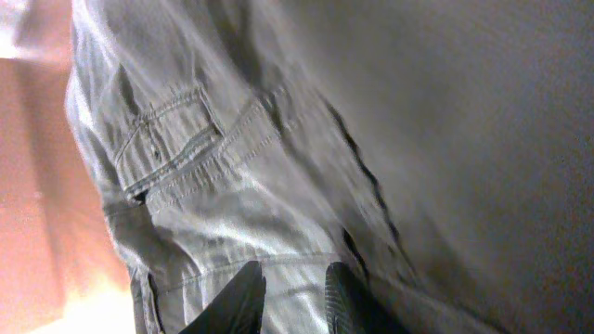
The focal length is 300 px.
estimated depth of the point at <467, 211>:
0.08 m.
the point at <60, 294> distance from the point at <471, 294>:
1.20 m.
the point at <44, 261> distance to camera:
0.93 m.
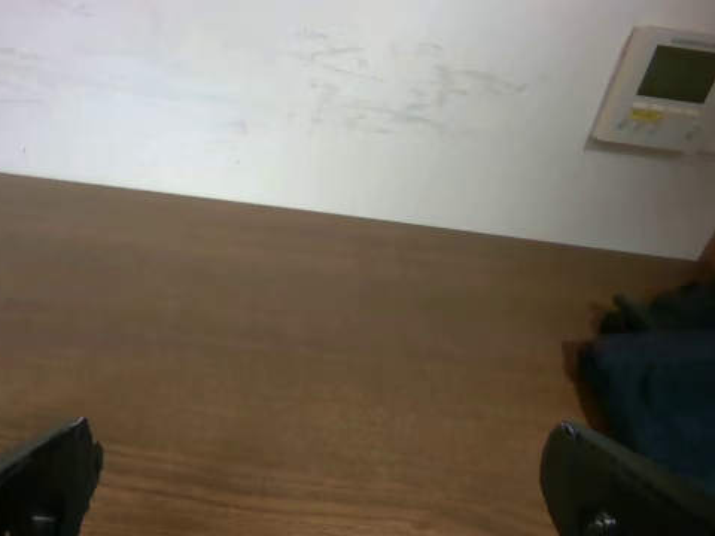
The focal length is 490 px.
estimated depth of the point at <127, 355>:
0.34 m.
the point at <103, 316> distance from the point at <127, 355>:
0.05 m.
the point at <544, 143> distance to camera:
0.60 m.
